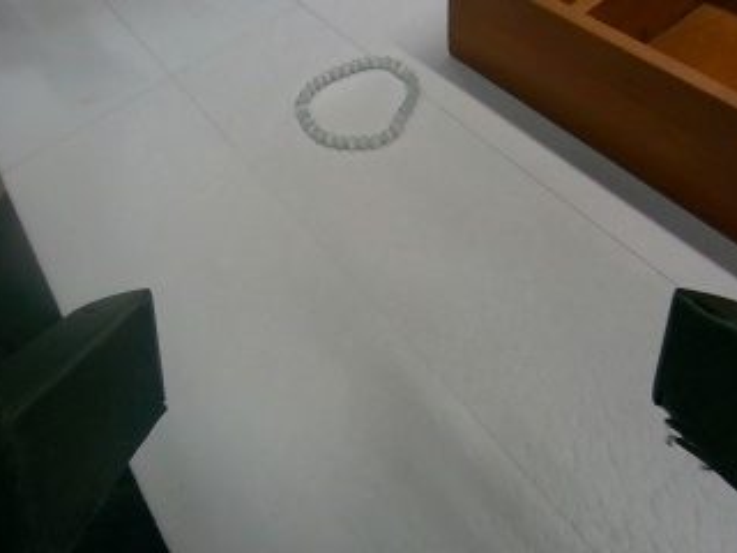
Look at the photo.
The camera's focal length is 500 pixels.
(1) Which of pixel (x=47, y=47) and pixel (x=441, y=473) is at the greater distance from the camera? Use a full sentence.
Solution: Of pixel (x=47, y=47) and pixel (x=441, y=473), the more distant from the viewpoint is pixel (x=47, y=47).
(2) Which is closer to where the photo was taken from, pixel (x=337, y=118) or pixel (x=473, y=369)? Use a full sentence.
Solution: For pixel (x=337, y=118) versus pixel (x=473, y=369), closer to the camera is pixel (x=473, y=369).
(3) Could you estimate how much farther pixel (x=298, y=65) is from the camera than pixel (x=424, y=369) in centimeters? Use a full sentence.
Solution: From the camera, pixel (x=298, y=65) is more distant than pixel (x=424, y=369) by 9.3 centimetres.
